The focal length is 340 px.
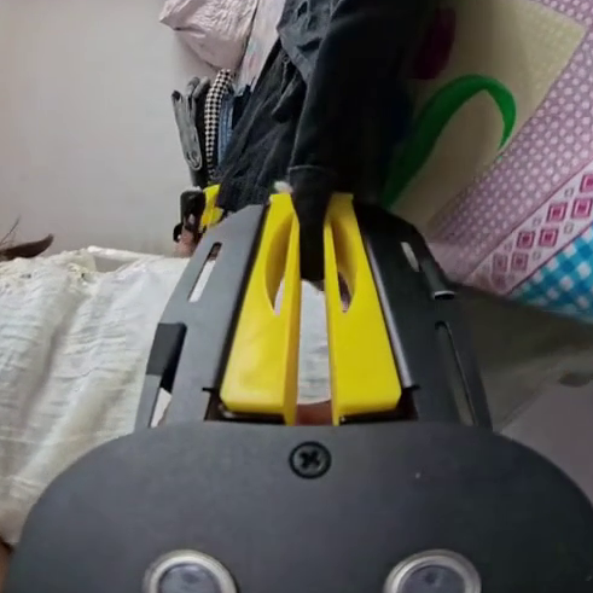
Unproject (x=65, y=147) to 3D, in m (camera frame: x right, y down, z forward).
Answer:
(-1.806, -1.019, 2.137)

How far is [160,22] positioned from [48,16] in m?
0.968

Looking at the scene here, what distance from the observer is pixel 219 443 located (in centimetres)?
5.6

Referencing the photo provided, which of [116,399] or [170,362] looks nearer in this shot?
[170,362]

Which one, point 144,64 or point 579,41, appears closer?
point 579,41

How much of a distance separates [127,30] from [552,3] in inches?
112.66

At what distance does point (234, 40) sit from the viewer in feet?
5.838

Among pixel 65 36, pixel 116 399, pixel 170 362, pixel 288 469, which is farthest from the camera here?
pixel 65 36

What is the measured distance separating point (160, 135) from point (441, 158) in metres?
2.602

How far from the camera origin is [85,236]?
2453 mm

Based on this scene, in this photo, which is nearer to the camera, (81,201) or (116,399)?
(116,399)

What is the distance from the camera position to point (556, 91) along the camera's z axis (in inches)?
4.23

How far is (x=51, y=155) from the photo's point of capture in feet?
6.994

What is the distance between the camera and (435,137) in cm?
19.2

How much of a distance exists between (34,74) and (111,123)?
81.9 cm

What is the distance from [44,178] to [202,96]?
1907 millimetres

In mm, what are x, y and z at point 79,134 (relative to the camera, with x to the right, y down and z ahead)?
(-1689, -1116, 2119)

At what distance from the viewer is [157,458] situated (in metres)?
0.054

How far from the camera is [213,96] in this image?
117.1cm

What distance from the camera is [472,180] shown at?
0.548ft

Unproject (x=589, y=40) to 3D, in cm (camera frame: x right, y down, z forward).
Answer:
(12.6, -9.9, 8.3)

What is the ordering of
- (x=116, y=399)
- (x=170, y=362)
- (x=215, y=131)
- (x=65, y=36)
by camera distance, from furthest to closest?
(x=65, y=36) → (x=215, y=131) → (x=116, y=399) → (x=170, y=362)

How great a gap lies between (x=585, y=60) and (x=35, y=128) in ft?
10.196
